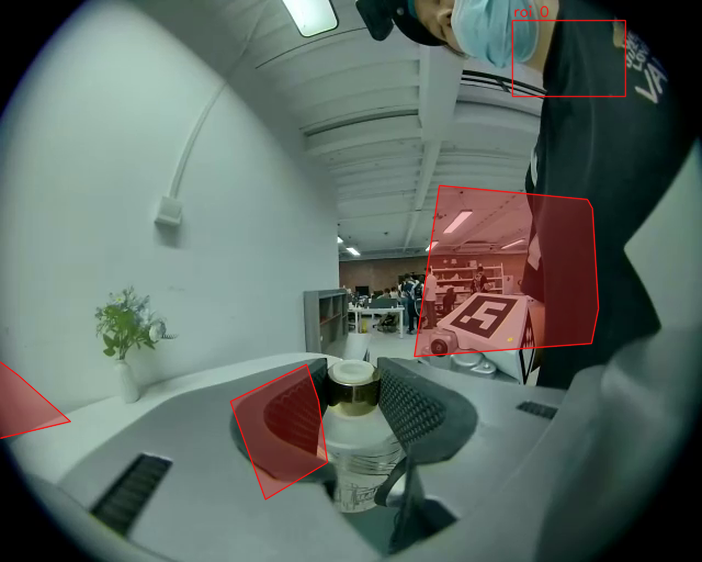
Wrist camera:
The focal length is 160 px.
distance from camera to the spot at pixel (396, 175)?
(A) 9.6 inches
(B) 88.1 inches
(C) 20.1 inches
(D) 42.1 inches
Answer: B
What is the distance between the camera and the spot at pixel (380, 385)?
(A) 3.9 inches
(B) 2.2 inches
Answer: A
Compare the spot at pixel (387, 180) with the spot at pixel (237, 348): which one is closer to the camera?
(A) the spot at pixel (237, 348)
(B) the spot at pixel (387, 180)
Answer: A
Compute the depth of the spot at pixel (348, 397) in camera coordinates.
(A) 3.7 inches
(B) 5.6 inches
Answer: A
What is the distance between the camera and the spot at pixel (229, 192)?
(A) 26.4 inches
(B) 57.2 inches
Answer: A
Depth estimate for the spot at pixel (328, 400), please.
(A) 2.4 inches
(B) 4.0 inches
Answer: B
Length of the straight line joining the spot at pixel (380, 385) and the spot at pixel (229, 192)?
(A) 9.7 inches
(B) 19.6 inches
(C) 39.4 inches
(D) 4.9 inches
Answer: C
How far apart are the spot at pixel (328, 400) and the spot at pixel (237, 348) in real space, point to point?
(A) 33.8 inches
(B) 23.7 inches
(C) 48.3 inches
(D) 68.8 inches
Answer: A
